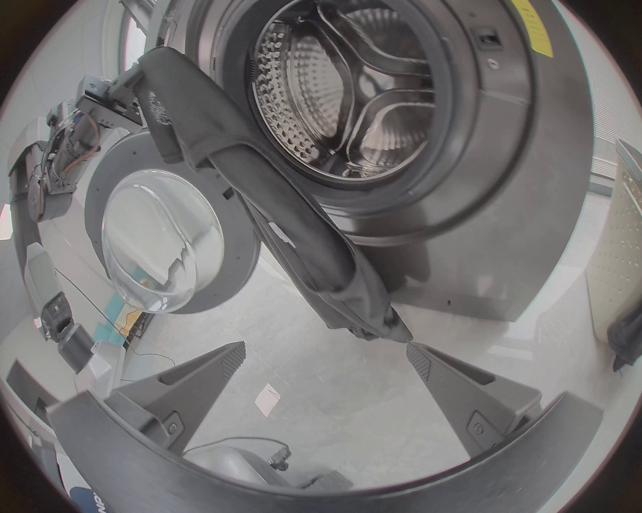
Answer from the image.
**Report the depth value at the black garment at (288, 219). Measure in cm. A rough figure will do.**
~15 cm

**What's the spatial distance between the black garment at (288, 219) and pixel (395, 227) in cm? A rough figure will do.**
~17 cm

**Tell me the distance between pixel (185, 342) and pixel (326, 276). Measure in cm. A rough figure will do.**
~124 cm

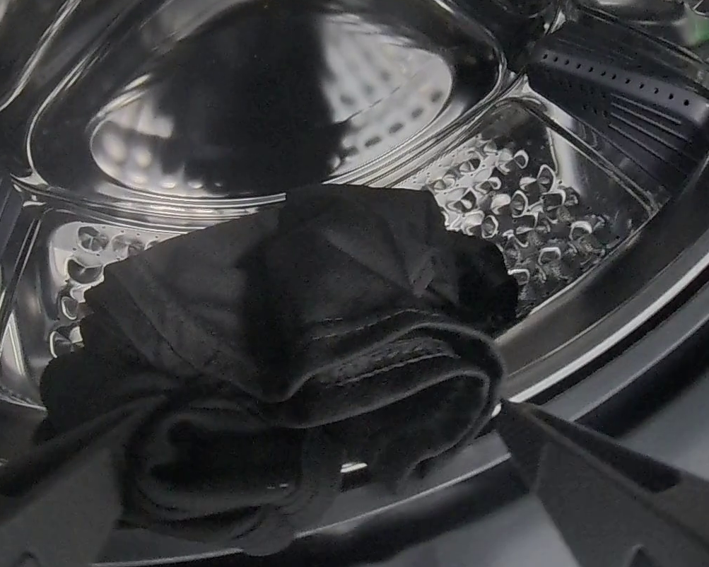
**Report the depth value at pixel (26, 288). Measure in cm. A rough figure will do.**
~18 cm

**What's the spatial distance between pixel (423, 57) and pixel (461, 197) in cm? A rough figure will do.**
~12 cm

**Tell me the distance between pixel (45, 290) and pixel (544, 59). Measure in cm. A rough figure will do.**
~38 cm

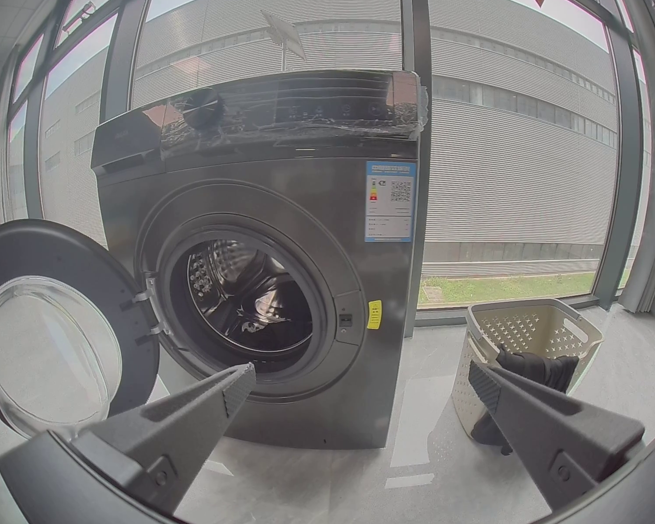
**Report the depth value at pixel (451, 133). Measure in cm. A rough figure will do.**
~77 cm

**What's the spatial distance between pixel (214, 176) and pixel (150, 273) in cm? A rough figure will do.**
~25 cm

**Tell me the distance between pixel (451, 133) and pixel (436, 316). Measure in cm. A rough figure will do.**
~85 cm

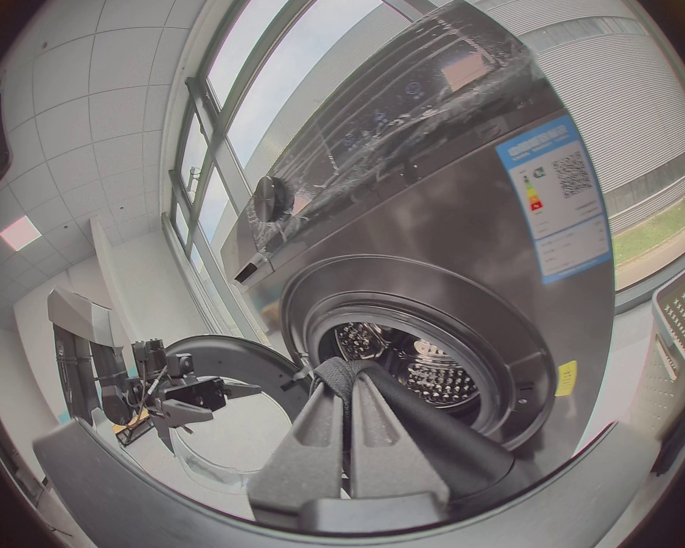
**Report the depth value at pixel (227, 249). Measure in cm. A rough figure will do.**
~39 cm

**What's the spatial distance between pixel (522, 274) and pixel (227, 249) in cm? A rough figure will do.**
~48 cm

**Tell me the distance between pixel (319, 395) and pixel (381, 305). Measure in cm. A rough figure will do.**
~17 cm

